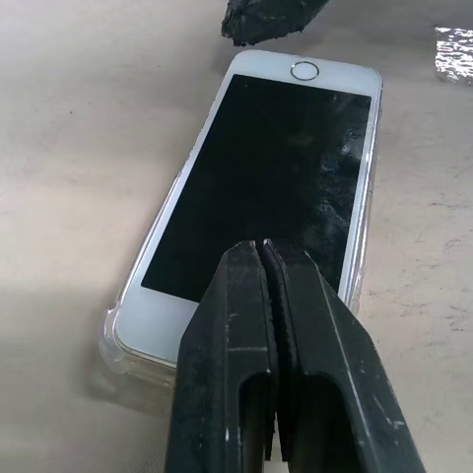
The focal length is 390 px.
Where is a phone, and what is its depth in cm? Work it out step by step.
Pixel: (278, 168)
Opposite edges: (173, 185), (357, 276)
Apparent span = √((357 - 173)² + (276 - 185)²) = 205 px
Real span ≈ 6.2 cm
Depth = focal length · real span / apparent span = 390 · 6.2 / 205 = 11.8 cm
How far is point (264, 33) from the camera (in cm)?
15.2
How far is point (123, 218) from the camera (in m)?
0.126
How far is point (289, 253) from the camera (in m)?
0.089
